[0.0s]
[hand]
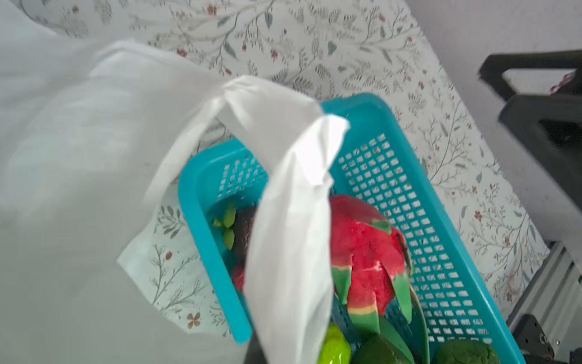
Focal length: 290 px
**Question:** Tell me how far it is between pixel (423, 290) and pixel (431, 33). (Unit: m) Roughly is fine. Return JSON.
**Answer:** {"answer_m": 0.56}

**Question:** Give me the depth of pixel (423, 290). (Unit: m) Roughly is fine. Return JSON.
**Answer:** {"answer_m": 0.39}

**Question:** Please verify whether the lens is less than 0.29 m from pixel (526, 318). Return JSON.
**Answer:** {"answer": false}

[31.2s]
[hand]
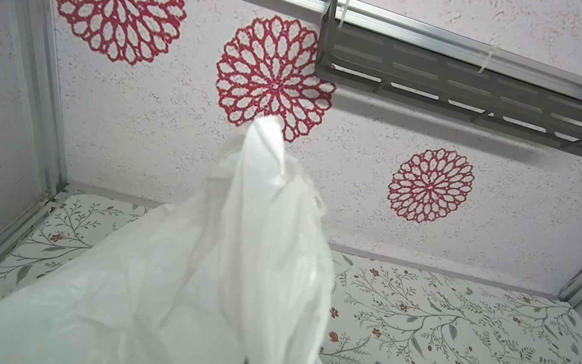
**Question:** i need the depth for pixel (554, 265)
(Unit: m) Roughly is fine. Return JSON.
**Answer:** {"answer_m": 0.72}

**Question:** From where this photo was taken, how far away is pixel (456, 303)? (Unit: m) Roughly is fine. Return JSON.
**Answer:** {"answer_m": 0.61}

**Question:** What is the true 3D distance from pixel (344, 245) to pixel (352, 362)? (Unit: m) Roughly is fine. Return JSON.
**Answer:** {"answer_m": 0.26}

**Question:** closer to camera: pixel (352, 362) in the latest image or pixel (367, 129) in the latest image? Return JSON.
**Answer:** {"answer": "pixel (352, 362) in the latest image"}

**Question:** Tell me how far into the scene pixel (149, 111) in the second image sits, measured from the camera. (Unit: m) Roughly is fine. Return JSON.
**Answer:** {"answer_m": 0.51}

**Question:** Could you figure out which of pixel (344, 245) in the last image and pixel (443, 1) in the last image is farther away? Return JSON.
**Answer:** {"answer": "pixel (344, 245) in the last image"}

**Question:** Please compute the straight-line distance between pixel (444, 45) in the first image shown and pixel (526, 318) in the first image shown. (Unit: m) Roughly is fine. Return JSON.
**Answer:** {"answer_m": 0.53}

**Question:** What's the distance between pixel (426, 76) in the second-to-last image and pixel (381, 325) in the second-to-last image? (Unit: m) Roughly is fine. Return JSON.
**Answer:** {"answer_m": 0.47}

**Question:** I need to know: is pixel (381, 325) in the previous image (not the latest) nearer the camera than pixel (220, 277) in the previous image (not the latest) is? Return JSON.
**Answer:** {"answer": false}

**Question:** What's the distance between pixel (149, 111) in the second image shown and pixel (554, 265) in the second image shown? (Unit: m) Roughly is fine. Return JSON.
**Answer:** {"answer_m": 0.95}

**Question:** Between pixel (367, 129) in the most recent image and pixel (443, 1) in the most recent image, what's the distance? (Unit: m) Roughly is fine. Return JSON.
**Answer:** {"answer_m": 0.22}

